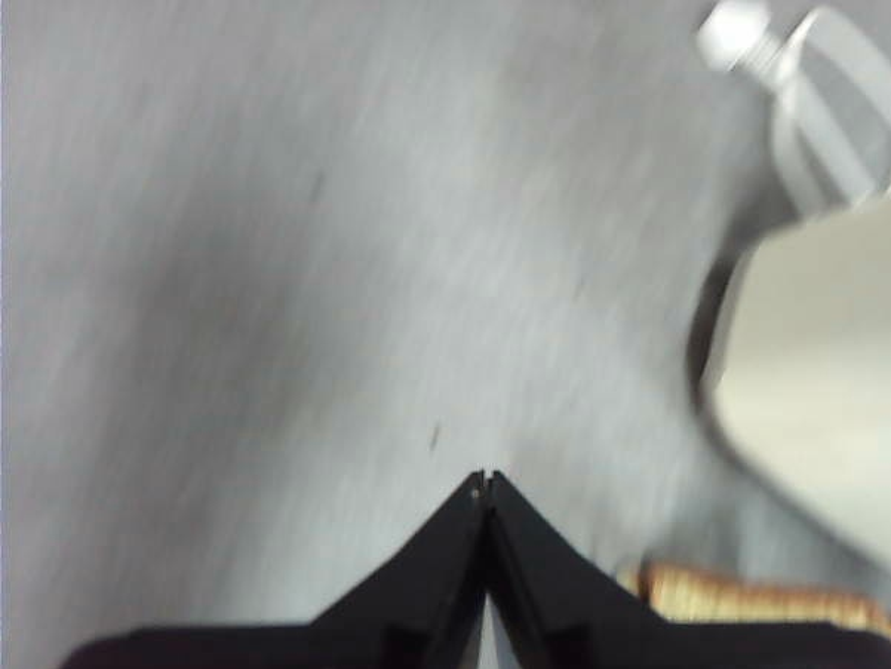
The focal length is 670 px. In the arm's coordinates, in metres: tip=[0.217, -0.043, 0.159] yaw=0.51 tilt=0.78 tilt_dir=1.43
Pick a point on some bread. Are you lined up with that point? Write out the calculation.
Bread: at (684, 594)
Where the gripper would land if lowered vertically: (285, 509)
Offset right in the picture ≈ 0.184 m
Offset up in the picture ≈ -0.039 m
Picture right, in the arm's axes = (cos(yaw), sin(yaw)) = (cos(0.51), sin(0.51)) = (0.873, 0.488)
Picture up, in the arm's axes = (-sin(yaw), cos(yaw)) = (-0.488, 0.873)
Move = offset right × picture right + offset up × picture up = 0.184 × (0.873, 0.488) + (-0.039) × (-0.488, 0.873) = (0.180, 0.056) m
New position = tip + move = (0.217, -0.043) + (0.180, 0.056) = (0.397, 0.013) m
Distance to move = √(0.180² + 0.056²) = 0.189 m
Lined up (within 0.02 m)? 0.189 ≥ 0.02, so no
